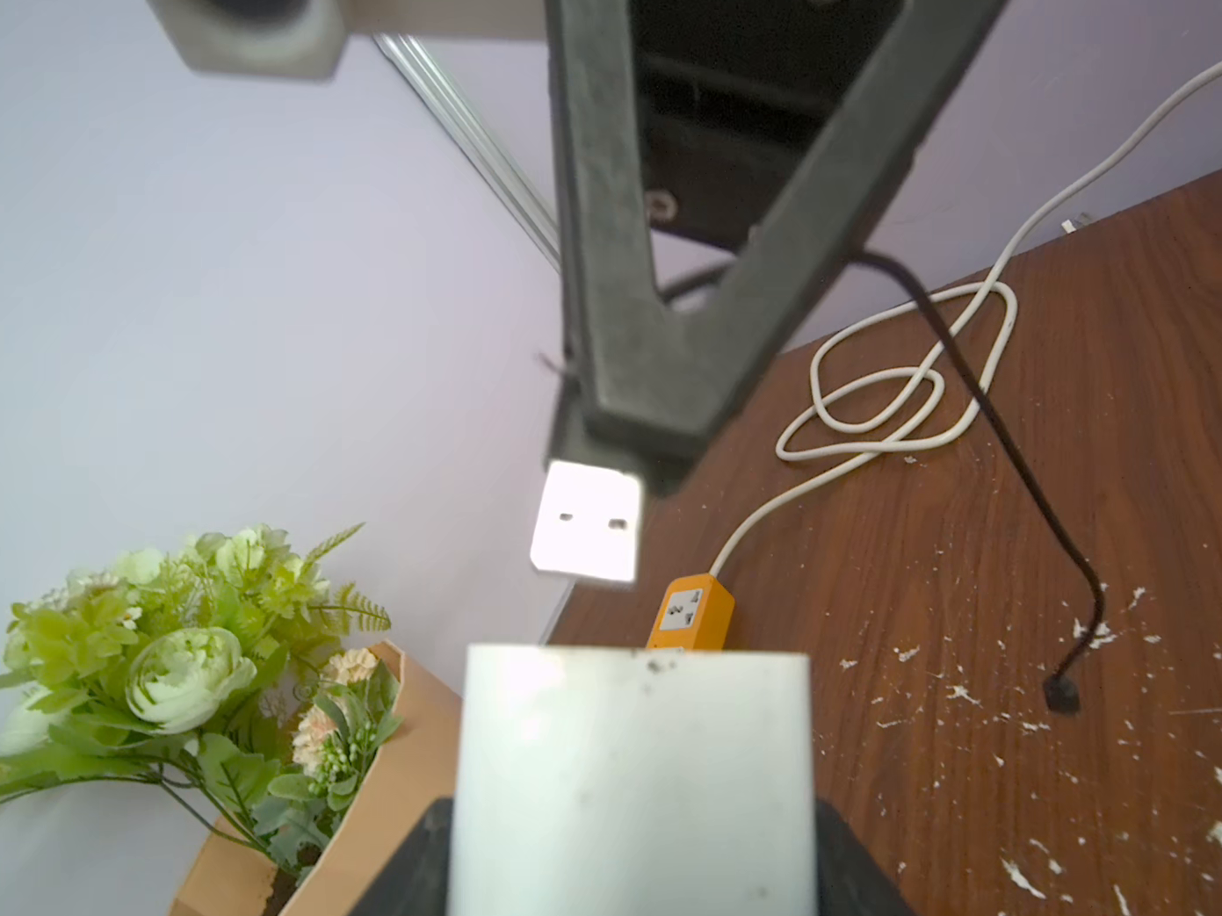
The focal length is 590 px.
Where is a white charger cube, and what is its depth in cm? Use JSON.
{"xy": [633, 778], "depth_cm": 7.4}
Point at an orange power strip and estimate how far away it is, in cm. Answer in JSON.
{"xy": [689, 615], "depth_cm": 44.8}
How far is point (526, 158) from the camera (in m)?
0.671
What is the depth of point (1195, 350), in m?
0.353
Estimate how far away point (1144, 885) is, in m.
0.223
